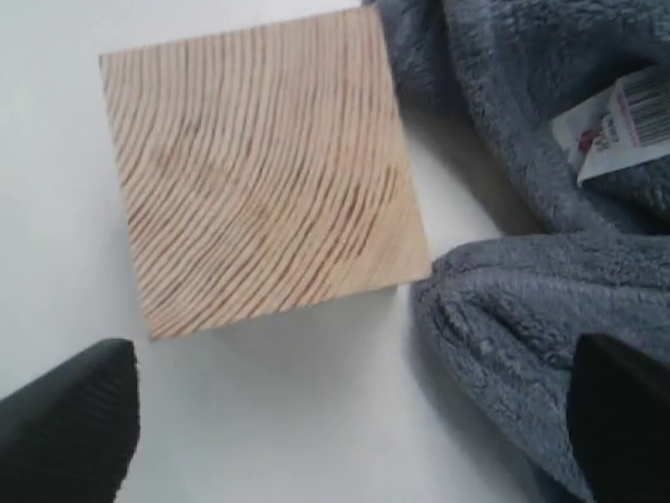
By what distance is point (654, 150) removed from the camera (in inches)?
8.27

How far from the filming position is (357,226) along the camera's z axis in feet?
0.555

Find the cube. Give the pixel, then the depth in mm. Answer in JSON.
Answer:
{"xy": [263, 169], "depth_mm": 171}

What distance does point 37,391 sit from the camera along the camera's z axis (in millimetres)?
92

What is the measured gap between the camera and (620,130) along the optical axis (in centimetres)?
21.3

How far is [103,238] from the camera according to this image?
246mm

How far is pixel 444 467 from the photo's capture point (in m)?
0.239

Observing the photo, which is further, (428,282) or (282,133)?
(428,282)

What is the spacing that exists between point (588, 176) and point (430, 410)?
0.106m

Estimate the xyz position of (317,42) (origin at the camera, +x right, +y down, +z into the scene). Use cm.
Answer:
(-0.5, -5.9, 17.4)

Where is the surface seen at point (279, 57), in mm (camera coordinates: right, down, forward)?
(-15, -54, 173)

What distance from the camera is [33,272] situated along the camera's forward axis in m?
0.245

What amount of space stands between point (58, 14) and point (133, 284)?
0.375ft

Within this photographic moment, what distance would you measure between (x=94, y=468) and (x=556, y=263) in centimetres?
16.2

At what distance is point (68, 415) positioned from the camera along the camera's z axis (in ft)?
0.311

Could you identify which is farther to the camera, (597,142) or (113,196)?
(113,196)

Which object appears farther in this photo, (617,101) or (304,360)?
(304,360)

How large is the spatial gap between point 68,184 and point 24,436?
184mm
